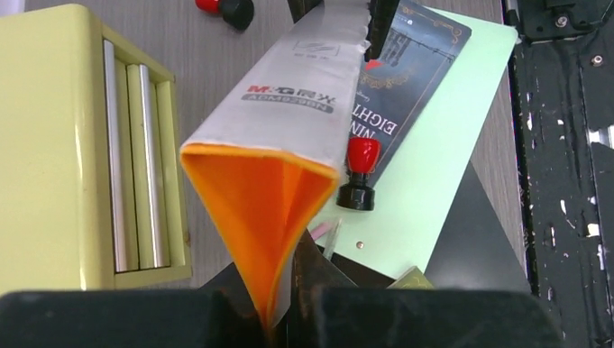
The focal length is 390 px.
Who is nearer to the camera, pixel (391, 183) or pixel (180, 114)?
pixel (391, 183)

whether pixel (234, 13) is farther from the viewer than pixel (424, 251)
Yes

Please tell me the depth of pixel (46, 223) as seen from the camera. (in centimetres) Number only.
32.5

